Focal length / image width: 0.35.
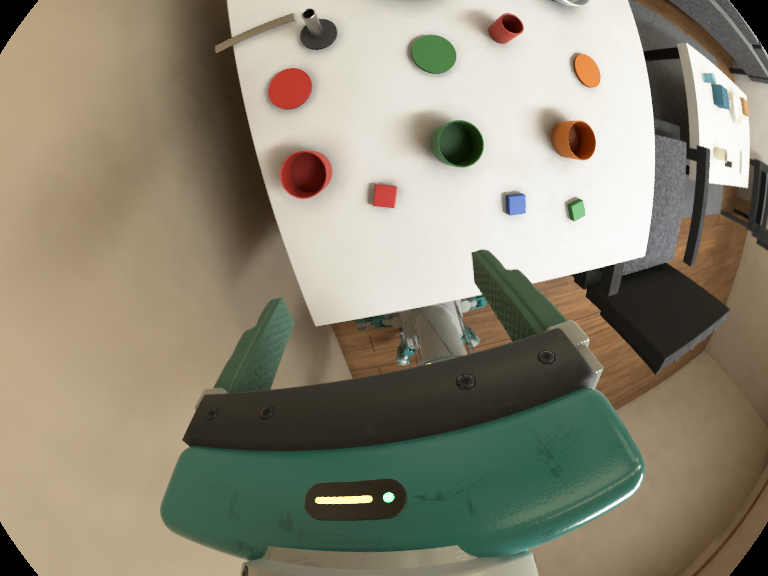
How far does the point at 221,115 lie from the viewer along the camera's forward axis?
64.3 centimetres

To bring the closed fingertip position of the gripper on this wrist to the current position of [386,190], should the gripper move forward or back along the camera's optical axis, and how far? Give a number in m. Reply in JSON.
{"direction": "forward", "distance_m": 0.235}

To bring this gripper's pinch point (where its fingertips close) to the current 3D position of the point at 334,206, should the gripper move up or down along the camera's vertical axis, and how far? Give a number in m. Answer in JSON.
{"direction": "up", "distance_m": 0.129}

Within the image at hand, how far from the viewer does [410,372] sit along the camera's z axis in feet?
0.209

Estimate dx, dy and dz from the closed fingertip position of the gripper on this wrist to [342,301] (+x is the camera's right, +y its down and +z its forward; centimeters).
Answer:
(-7.2, 2.4, 34.1)

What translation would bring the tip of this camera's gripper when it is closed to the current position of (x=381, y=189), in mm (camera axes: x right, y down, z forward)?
(0, -148, 234)

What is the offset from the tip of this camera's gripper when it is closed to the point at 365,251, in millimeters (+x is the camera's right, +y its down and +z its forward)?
(-27, -62, 296)

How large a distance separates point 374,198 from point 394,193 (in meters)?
0.031

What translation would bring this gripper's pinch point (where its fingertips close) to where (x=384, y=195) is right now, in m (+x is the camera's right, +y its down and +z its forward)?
(0.005, -0.140, 0.239)

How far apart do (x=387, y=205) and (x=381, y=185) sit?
0.106 ft

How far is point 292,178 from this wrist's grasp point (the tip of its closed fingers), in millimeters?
310

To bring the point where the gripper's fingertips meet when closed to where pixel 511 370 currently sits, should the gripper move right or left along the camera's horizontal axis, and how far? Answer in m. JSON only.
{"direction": "right", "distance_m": 0.033}

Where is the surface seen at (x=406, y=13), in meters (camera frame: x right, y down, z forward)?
(0.034, -0.414, 0.258)

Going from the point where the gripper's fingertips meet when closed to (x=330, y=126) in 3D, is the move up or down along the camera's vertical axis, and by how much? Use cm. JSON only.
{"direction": "up", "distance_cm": 24.1}

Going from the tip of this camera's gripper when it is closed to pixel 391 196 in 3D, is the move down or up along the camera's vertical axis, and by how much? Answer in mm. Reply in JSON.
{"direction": "up", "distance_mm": 139}

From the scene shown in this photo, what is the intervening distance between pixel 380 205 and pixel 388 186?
0.104ft

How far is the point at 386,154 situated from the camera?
1.226 feet

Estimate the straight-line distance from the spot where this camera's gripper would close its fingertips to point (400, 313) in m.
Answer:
1.091

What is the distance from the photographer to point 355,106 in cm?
33.5

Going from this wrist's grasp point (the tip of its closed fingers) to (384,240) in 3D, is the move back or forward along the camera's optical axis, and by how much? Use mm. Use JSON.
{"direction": "forward", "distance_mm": 288}
